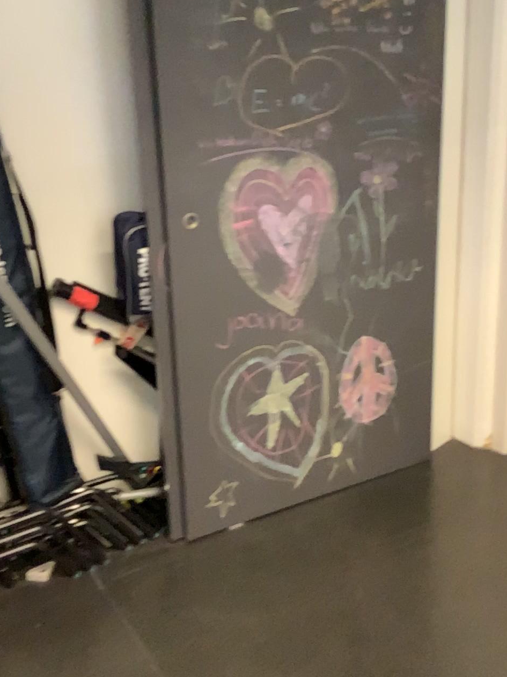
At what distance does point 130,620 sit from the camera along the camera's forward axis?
2.44 metres

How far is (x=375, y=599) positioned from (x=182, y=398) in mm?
819

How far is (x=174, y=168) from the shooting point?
2.41 m

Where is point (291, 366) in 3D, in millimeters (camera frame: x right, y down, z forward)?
(123, 90, 2800)

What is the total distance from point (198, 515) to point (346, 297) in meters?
0.87

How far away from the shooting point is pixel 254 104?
97.2 inches

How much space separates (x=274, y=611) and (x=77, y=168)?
4.68ft

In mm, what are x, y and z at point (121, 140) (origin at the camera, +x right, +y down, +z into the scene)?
(-398, -598, 2542)

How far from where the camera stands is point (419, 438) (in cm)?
324

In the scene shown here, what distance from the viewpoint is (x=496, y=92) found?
283 cm

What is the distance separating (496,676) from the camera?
85.4 inches

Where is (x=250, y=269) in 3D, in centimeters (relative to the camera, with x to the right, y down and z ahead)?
(-1, -21, 262)

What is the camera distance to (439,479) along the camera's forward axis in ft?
10.2

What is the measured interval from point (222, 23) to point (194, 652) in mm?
1719

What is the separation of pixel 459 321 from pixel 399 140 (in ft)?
2.52

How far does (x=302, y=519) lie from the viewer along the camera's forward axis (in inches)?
114

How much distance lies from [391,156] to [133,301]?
0.97 metres

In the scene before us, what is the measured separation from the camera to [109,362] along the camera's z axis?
110 inches
